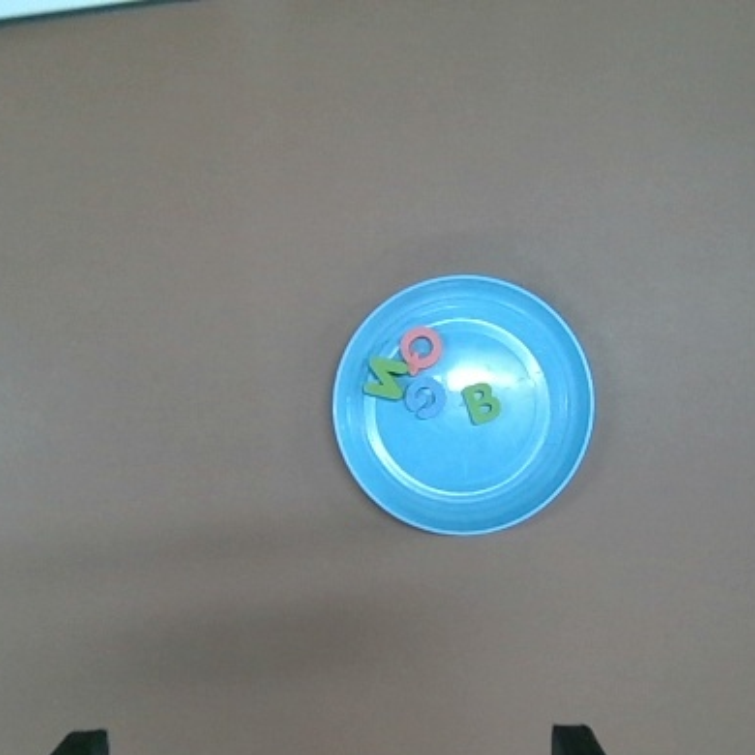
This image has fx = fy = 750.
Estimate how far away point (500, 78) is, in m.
0.578
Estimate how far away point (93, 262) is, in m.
0.611
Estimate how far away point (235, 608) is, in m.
0.616
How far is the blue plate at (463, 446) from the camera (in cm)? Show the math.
Physical size ≈ 19.7 cm
Edge pixels: (333, 404), (593, 404)
Size in pixels = 593 − 333 = 260 px
Depth = focal length × physical size ÷ size in pixels = 750 × 19.7 ÷ 260 = 56.8 cm
